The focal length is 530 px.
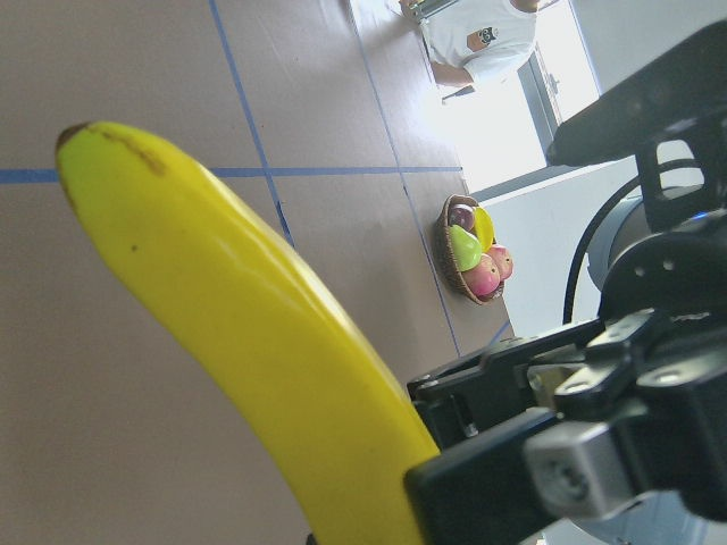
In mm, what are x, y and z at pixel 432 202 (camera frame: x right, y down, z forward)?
(138, -145, 1060)

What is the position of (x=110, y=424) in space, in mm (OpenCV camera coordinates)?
(-181, 107, 377)

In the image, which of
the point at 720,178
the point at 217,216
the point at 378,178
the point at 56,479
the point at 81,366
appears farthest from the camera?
the point at 378,178

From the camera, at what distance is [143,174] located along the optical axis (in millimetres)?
127

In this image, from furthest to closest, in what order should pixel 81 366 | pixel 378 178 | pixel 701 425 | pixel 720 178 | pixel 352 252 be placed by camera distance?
1. pixel 378 178
2. pixel 352 252
3. pixel 81 366
4. pixel 720 178
5. pixel 701 425

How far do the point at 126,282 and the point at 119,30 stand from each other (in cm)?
45.2

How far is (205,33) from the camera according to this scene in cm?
58.2

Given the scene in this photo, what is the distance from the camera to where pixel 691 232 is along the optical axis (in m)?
0.189

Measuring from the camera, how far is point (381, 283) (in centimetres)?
78.7

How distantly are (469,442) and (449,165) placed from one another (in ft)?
3.773

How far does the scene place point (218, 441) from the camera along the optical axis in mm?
455

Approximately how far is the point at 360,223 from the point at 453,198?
33.9 cm

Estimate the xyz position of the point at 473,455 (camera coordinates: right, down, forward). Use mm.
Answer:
(23, 39, 113)

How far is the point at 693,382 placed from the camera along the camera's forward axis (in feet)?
0.344

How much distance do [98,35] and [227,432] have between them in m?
0.364

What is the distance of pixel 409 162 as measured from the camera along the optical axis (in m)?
1.010

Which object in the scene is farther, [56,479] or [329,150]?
[329,150]

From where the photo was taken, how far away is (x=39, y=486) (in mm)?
327

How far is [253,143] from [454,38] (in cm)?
181.9

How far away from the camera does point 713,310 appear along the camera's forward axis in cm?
17.9

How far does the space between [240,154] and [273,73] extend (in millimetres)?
163

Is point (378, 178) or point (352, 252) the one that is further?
point (378, 178)

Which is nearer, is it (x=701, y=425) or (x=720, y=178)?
(x=701, y=425)
